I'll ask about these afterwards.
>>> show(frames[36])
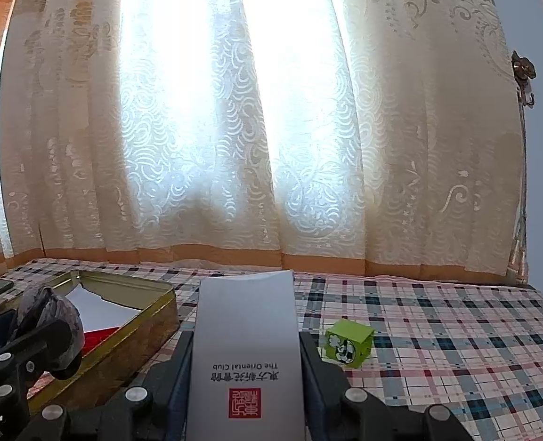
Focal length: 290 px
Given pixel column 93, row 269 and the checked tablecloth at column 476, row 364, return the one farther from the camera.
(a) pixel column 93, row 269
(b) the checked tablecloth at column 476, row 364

(a) pixel column 93, row 269

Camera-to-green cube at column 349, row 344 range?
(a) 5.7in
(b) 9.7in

(b) 9.7in

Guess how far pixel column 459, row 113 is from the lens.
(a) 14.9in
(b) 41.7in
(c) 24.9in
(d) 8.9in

(a) 14.9in

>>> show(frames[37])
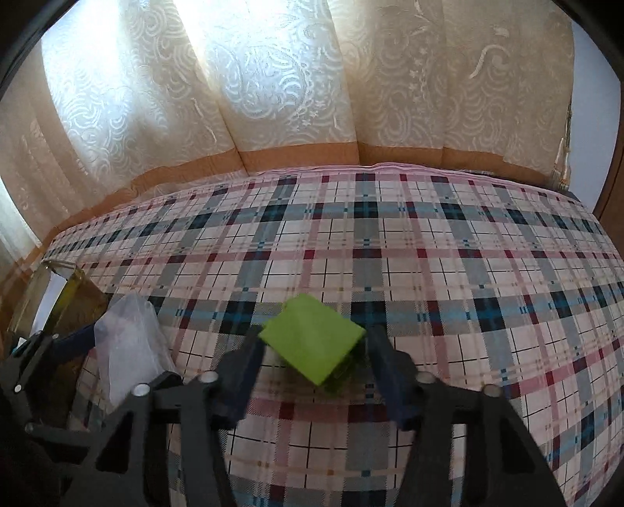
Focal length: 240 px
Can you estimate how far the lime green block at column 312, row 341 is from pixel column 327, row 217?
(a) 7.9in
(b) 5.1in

(b) 5.1in

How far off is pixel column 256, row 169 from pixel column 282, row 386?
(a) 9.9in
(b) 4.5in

(a) 9.9in

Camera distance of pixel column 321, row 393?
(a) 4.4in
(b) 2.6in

(a) 4.4in

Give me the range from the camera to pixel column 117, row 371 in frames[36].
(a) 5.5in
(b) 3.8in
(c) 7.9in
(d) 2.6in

(c) 7.9in

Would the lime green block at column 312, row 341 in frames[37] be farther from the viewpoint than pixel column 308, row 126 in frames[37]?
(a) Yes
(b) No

(b) No

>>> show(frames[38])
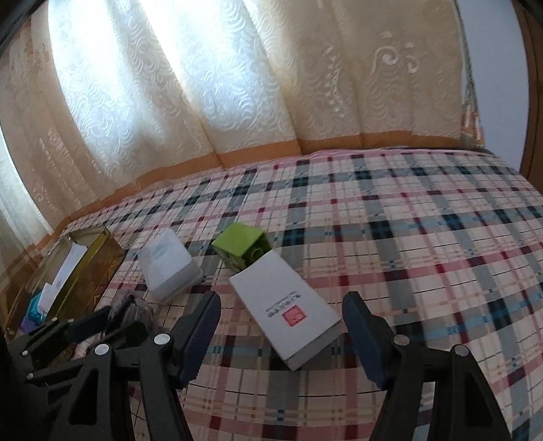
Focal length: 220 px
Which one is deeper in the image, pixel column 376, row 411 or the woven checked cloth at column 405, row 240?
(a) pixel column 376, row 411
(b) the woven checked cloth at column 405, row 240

(b) the woven checked cloth at column 405, row 240

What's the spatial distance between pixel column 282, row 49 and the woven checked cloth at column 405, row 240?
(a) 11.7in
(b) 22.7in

(a) 11.7in

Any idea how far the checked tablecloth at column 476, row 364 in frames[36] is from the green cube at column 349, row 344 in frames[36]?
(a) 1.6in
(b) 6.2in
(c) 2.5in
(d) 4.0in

(b) 6.2in

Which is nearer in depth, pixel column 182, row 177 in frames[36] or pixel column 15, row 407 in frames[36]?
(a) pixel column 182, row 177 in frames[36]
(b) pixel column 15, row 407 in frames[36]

(b) pixel column 15, row 407 in frames[36]

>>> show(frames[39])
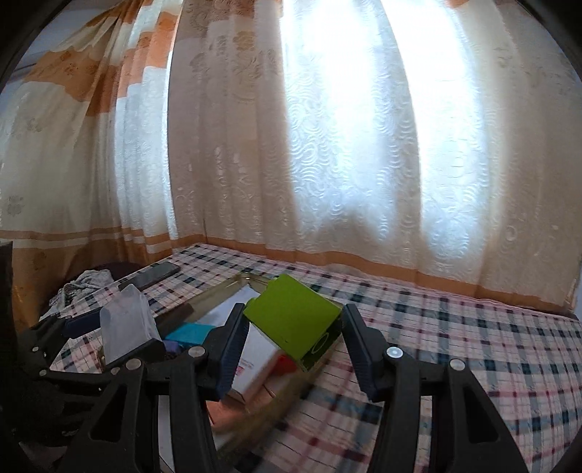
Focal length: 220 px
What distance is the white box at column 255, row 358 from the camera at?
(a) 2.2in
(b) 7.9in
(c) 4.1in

(b) 7.9in

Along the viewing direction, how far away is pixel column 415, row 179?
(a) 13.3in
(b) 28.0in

(a) 13.3in

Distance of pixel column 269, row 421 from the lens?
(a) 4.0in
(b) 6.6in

(b) 6.6in

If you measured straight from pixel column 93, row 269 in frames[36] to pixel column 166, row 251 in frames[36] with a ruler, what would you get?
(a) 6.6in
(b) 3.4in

(a) 6.6in

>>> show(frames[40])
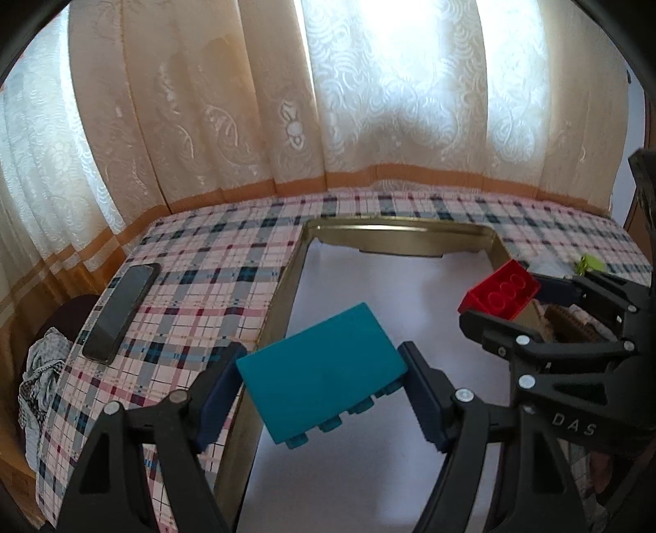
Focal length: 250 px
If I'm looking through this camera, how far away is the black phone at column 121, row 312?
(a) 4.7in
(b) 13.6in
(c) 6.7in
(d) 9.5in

(d) 9.5in

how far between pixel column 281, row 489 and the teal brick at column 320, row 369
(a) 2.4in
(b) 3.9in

(b) 3.9in

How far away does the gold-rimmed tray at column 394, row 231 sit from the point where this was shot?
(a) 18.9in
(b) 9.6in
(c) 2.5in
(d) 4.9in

(b) 9.6in

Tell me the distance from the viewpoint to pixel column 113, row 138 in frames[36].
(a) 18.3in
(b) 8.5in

(a) 18.3in

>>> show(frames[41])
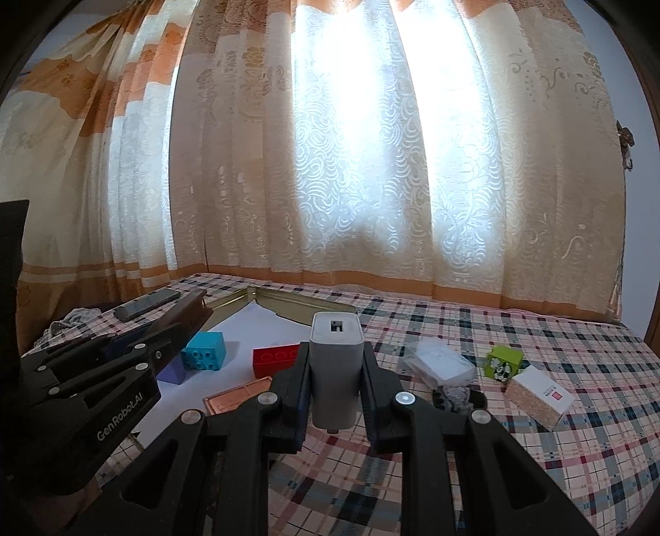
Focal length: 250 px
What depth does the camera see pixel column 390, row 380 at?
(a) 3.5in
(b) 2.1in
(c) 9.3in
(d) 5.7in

(a) 3.5in

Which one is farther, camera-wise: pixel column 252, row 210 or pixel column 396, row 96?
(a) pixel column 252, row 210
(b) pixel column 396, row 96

(a) pixel column 252, row 210

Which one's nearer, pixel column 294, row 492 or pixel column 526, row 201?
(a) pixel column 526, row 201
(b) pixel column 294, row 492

(b) pixel column 294, row 492

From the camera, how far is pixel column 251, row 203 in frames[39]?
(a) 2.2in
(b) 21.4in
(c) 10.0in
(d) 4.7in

(b) 21.4in

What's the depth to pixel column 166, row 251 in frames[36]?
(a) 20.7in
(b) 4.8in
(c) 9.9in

(a) 20.7in

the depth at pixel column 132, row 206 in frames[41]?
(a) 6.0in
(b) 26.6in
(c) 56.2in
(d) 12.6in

(b) 26.6in

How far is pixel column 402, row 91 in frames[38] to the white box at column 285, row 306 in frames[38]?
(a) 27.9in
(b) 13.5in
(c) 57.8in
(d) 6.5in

(b) 13.5in

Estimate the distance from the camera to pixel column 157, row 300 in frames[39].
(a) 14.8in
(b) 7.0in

(a) 14.8in

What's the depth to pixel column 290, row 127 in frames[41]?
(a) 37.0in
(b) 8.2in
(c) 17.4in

(c) 17.4in

